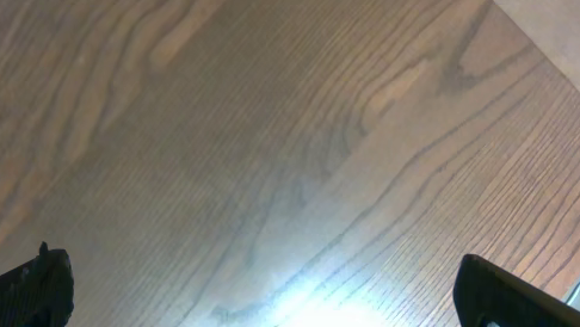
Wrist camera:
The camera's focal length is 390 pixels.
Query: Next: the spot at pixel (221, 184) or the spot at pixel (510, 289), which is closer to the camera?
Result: The spot at pixel (510, 289).
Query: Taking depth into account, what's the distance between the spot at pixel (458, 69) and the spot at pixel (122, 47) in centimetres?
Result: Approx. 31.9 centimetres.
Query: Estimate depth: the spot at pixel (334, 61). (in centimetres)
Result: Approx. 36.2 centimetres.
